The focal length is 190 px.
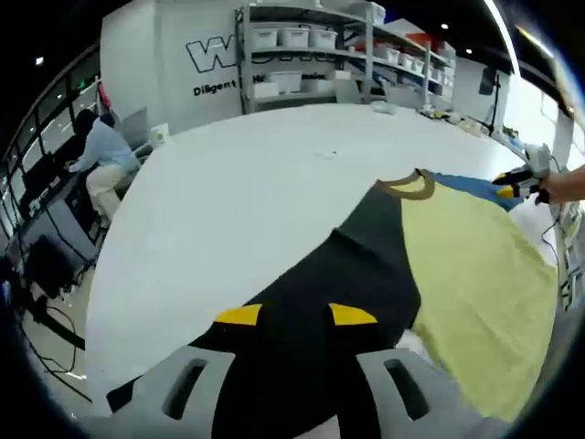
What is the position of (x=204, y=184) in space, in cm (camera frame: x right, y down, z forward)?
(-17.0, -6.4, 32.5)

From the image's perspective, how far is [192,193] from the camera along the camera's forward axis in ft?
0.998

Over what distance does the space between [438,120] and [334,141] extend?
3.545ft

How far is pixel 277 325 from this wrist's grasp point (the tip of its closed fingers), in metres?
0.037

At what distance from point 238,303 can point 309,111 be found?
2.751ft

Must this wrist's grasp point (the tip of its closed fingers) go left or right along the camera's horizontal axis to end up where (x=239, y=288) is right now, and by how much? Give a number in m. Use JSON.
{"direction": "left", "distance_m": 0.053}

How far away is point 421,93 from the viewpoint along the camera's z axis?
2387mm

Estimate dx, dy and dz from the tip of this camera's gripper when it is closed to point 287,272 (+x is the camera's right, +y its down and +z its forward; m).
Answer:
(-0.006, 0.001, 0.061)

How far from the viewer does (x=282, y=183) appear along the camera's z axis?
1.016 ft

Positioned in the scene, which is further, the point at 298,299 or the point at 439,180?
the point at 439,180

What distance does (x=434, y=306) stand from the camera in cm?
13.8

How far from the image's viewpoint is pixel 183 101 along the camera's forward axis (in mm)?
1696

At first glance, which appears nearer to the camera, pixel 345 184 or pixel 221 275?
pixel 221 275

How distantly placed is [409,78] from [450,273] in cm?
430.3

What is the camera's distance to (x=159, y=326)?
136mm

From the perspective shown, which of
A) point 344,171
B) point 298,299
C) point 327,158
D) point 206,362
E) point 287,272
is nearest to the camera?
point 206,362

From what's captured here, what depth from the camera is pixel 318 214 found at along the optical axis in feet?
0.822

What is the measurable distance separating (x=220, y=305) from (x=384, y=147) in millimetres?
474

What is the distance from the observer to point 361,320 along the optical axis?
8.6cm

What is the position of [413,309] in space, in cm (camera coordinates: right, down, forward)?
(10.6, 8.2, 13.9)

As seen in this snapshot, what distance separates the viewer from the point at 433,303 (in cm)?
14.1

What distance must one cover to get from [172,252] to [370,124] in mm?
692

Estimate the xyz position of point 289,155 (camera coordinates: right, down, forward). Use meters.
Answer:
(-0.015, -0.135, 0.395)

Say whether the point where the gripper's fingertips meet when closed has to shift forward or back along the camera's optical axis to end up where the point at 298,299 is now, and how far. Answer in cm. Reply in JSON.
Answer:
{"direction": "forward", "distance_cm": 3.1}

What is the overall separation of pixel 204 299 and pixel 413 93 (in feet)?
6.048

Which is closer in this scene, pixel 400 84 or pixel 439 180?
pixel 439 180

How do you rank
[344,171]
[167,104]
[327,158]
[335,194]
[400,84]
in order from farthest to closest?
1. [400,84]
2. [167,104]
3. [327,158]
4. [344,171]
5. [335,194]
